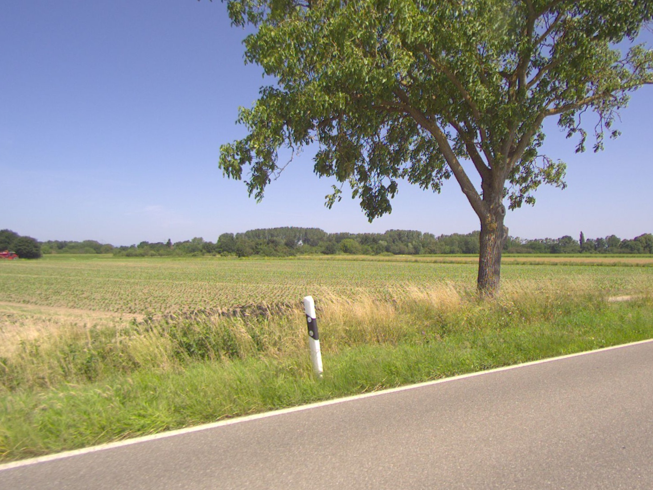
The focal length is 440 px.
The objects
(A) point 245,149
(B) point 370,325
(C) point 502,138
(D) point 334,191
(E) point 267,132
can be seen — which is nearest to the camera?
(B) point 370,325

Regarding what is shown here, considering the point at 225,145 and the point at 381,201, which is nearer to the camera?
the point at 225,145

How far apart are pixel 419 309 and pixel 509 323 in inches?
75.5

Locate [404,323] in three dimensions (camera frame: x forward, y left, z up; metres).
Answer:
(7.48, -1.34, -1.28)

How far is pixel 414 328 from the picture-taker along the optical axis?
814cm

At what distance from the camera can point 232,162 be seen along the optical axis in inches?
332

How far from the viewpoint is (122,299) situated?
71.3 feet

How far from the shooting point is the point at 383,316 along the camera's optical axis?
294 inches

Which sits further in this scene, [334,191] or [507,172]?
[507,172]

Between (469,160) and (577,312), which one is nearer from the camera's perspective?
(577,312)

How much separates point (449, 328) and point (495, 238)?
4.40 m

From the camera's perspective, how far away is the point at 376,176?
1179cm

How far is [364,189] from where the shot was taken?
11.8 m

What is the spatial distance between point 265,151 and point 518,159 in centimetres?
876

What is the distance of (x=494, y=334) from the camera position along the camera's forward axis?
24.8 feet

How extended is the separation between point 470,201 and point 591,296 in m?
3.87

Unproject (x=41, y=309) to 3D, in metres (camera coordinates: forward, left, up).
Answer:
(17.56, 11.25, -2.45)

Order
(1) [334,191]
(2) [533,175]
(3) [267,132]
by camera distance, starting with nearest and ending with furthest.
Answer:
1. (3) [267,132]
2. (1) [334,191]
3. (2) [533,175]

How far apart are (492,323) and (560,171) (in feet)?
30.3

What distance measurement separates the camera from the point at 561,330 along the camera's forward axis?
7349mm

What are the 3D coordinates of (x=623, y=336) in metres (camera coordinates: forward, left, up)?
(7.95, -5.44, -1.62)

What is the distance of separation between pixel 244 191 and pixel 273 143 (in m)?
2.15

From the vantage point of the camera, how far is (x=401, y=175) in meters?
16.8
